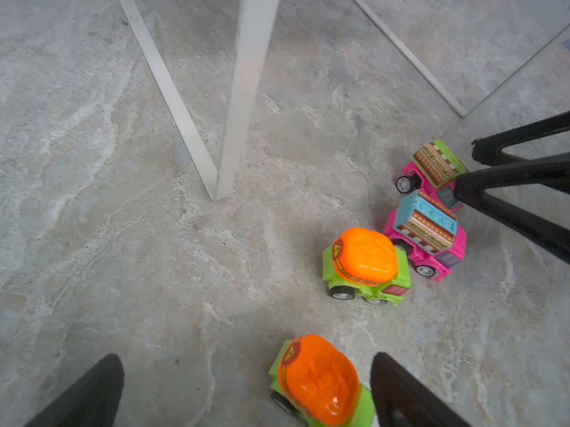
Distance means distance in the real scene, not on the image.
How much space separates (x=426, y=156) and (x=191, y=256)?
6.95 inches

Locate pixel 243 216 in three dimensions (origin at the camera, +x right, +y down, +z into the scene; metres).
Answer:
(-0.028, 0.002, 0.162)

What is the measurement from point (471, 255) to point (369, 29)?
10.44 inches

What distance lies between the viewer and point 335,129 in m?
0.230

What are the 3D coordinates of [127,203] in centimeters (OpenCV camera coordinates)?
(-9.3, -0.5, 13.9)

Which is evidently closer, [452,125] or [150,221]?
[150,221]

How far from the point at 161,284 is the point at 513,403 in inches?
8.44

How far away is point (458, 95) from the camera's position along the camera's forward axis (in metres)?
0.326

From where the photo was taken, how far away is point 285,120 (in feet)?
0.703

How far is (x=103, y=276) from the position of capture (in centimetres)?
11.9

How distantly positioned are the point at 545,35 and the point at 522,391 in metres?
0.594

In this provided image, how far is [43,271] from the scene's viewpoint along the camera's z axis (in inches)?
4.34

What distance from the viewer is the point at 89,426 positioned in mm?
68

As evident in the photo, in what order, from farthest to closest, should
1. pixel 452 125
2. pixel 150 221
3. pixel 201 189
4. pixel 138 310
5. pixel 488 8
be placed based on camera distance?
1. pixel 488 8
2. pixel 452 125
3. pixel 201 189
4. pixel 150 221
5. pixel 138 310

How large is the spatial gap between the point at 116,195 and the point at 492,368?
0.813 ft

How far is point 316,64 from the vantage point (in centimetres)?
26.5

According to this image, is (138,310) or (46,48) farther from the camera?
(46,48)

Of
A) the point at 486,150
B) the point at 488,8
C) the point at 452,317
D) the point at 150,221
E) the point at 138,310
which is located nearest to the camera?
the point at 138,310

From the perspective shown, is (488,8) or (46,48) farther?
(488,8)

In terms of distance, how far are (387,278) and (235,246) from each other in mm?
82

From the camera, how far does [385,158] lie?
23.4 cm

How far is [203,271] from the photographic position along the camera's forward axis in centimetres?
13.9

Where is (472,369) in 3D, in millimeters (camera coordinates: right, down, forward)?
(111, 88, 172)
